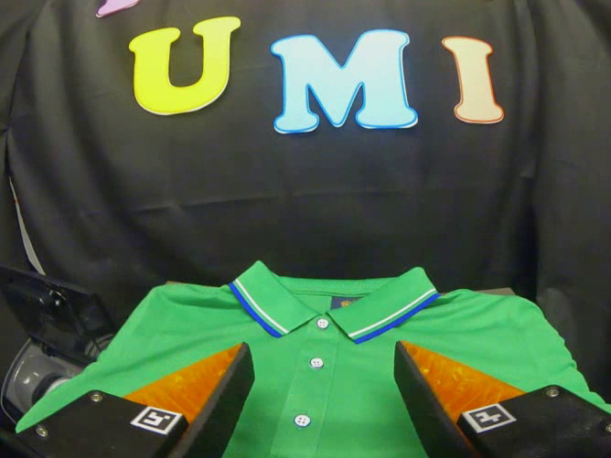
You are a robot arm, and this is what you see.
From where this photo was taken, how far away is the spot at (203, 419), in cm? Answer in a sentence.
The range from the camera to the spot at (203, 419) is 7.5 cm.
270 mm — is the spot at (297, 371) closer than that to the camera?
yes
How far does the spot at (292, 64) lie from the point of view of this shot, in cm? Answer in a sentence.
The distance between the lens and the spot at (292, 64) is 62.5 cm.
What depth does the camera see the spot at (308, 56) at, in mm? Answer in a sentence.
In this image, the depth of the spot at (308, 56) is roughly 612 mm.
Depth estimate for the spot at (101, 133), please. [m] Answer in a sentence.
The distance from the camera to the spot at (101, 133) is 0.648 m.
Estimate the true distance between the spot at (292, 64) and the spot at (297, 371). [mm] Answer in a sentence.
The vector from the spot at (292, 64) to the spot at (297, 371) has a length of 736 mm.
